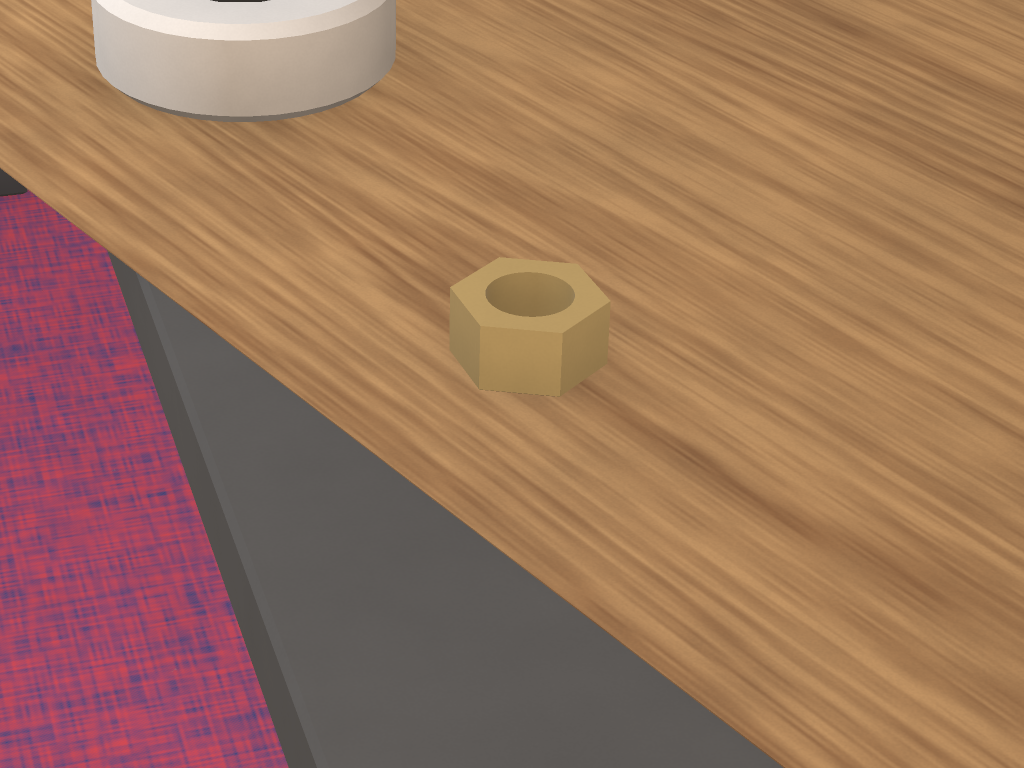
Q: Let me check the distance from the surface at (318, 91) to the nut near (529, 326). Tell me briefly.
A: Roughly 0.181 metres.
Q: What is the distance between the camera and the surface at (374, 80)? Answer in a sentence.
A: It's roughly 0.792 metres from the lens.
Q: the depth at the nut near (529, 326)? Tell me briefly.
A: Close to 0.627 metres.
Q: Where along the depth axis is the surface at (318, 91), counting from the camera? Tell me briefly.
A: Roughly 0.774 metres.
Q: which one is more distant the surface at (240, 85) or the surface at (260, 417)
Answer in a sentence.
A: I think the surface at (240, 85).
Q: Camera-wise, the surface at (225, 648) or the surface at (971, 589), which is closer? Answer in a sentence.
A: I'd say the surface at (971, 589).
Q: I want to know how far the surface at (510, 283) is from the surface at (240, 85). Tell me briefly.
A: About 0.158 metres apart.
